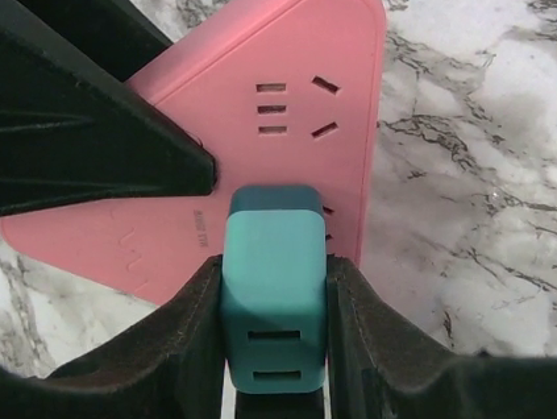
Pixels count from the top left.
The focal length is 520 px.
Query: Pixel (441,363) and pixel (264,187): how much farther off is the second one? Round it.
Result: Approx. 3in.
Query: In terms of depth, which comes first from the camera: pixel (399,305) or pixel (49,162)?
Result: Pixel (49,162).
Query: what depth is the teal block-shaped plug at (274,305) at
Round it.
Result: Approx. 5in.
Query: what is distance between pixel (26,53) and the teal block-shaped plug at (274,305)
Round it.
Result: Approx. 3in.
Query: In the actual world, pixel (199,237) is how far from pixel (441,363)? Round it.
Result: Approx. 4in.
